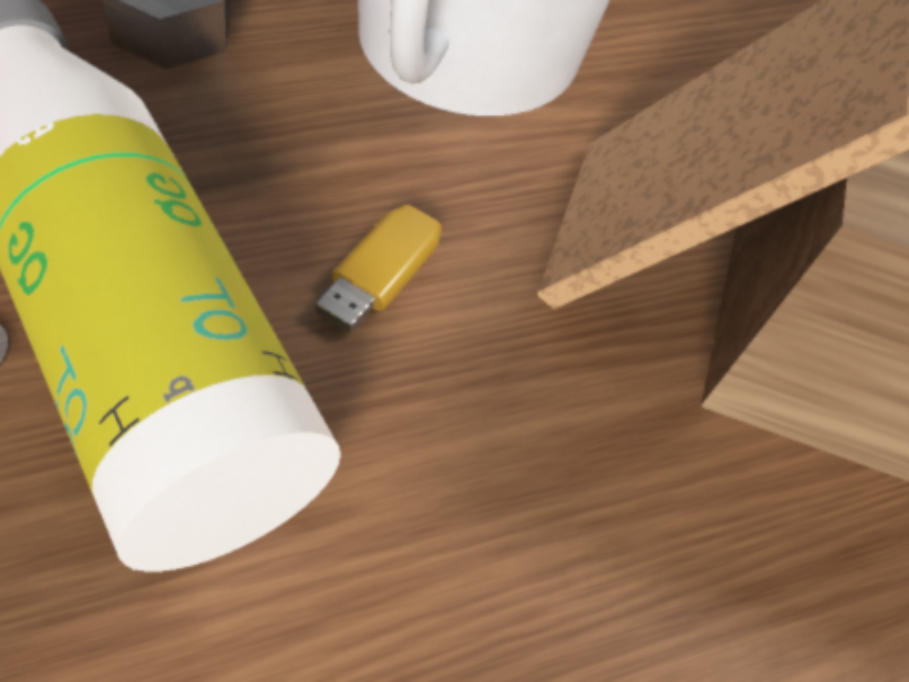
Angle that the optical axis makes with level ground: 55 degrees
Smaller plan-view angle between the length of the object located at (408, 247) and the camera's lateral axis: 59 degrees
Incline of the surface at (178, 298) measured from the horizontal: 11 degrees
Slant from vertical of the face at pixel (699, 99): 31 degrees
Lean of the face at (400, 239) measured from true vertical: 90 degrees
